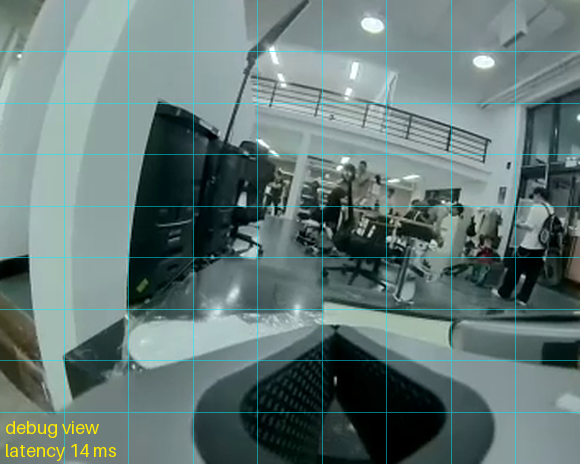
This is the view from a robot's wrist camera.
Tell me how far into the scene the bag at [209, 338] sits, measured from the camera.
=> Roughly 0.29 meters
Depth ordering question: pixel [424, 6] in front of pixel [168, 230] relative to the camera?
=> Nope
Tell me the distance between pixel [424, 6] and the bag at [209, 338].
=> Roughly 6.25 meters
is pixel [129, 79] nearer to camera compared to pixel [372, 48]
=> Yep
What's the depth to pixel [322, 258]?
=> Roughly 3.10 meters
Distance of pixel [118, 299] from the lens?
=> Roughly 0.75 meters
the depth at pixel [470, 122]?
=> Roughly 5.26 meters
